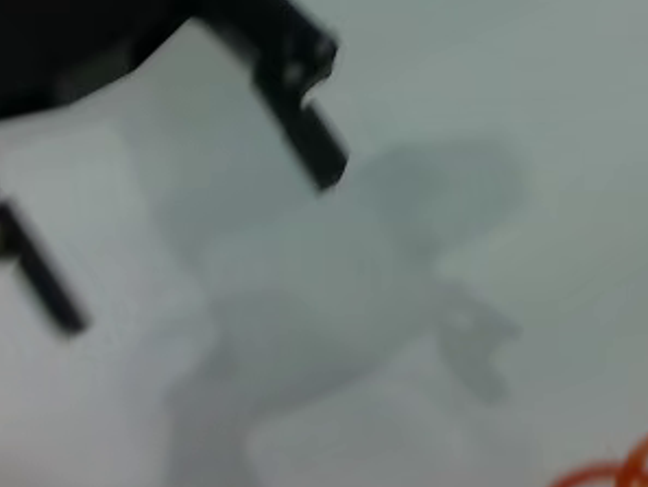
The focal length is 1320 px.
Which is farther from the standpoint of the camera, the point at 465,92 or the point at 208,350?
the point at 465,92

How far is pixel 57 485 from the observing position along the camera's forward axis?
1.299ft

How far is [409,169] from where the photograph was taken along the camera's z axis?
47.3 centimetres

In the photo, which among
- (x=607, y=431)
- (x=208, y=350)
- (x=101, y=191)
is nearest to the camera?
(x=607, y=431)

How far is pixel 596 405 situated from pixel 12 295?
0.21 metres

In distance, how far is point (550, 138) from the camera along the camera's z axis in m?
0.47

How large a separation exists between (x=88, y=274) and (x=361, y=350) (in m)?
0.11

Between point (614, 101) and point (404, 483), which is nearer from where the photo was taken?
point (404, 483)

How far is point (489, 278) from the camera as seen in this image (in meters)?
0.42

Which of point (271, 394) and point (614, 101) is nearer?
point (271, 394)

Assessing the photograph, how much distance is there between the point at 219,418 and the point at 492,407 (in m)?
0.08

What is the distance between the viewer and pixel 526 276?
42.1 cm

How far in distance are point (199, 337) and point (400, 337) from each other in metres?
0.07

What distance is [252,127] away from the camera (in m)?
0.51

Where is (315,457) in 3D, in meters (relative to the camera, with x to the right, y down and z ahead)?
(-0.002, 0.061, 0.384)

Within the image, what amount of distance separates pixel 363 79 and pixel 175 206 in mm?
93

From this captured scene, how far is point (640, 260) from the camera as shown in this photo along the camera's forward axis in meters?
0.42

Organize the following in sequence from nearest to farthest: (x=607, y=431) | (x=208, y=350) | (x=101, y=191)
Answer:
(x=607, y=431) < (x=208, y=350) < (x=101, y=191)

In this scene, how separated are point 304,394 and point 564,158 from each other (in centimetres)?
13.1

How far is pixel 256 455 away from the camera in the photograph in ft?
1.28

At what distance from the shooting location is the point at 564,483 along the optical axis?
0.36 metres

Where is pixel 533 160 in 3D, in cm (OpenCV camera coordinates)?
(7.4, -2.9, 46.3)

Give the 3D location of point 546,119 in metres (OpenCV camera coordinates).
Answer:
(0.082, -0.046, 0.479)
